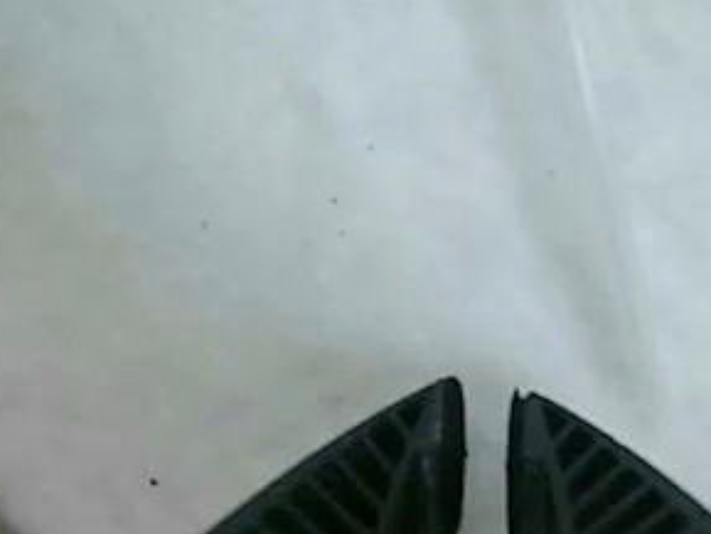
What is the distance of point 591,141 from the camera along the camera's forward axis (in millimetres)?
127

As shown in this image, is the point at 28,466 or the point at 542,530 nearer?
the point at 542,530

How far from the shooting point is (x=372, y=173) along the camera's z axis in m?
0.135

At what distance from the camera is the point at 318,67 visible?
13.5 cm

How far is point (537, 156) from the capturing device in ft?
0.425

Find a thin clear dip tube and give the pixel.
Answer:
(564, 40)

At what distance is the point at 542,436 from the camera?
0.120m

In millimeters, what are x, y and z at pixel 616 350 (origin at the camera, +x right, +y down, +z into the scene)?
(31, 10, 132)

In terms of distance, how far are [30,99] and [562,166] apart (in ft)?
0.218

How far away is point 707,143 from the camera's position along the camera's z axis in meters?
0.124

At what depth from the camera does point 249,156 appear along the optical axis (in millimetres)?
139

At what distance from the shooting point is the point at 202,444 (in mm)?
149

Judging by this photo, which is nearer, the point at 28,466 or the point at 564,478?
the point at 564,478

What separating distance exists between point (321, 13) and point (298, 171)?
19 mm

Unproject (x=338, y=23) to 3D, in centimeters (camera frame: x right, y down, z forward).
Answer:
(-0.2, -2.8, 13.3)

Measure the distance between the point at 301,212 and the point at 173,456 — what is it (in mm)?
38
